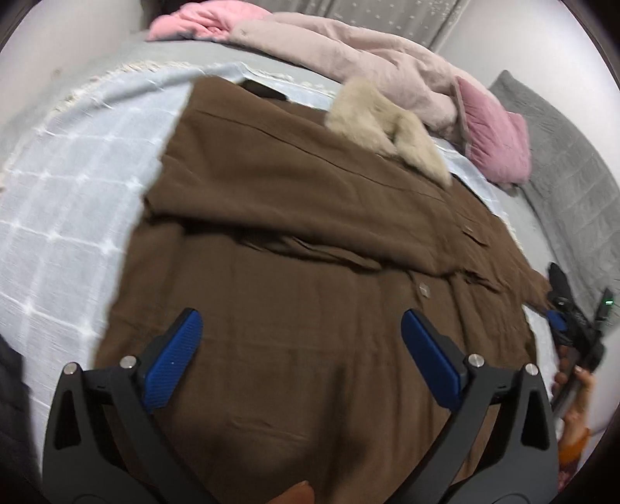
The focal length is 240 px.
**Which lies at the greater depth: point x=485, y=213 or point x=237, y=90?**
Point x=485, y=213

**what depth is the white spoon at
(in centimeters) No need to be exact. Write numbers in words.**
White spoon not visible

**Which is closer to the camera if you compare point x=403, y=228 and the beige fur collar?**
Point x=403, y=228

